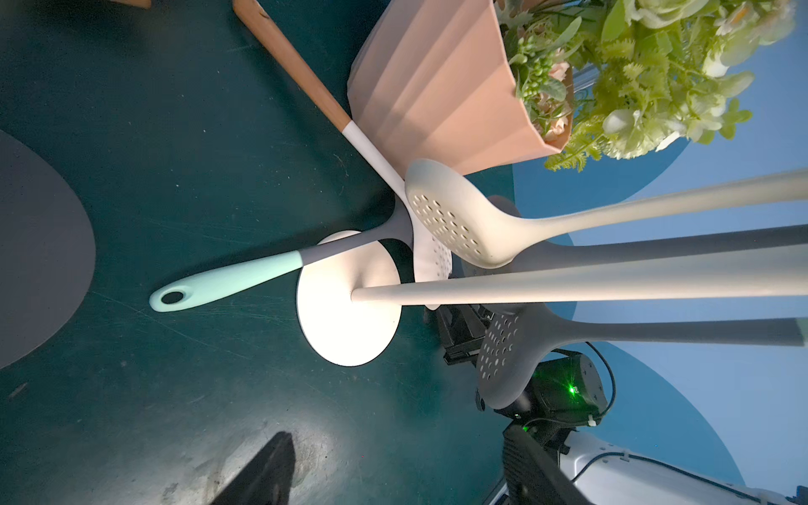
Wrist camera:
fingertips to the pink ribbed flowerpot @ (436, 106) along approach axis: 205 mm
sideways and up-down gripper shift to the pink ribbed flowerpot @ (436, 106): 31 mm right / 99 mm up
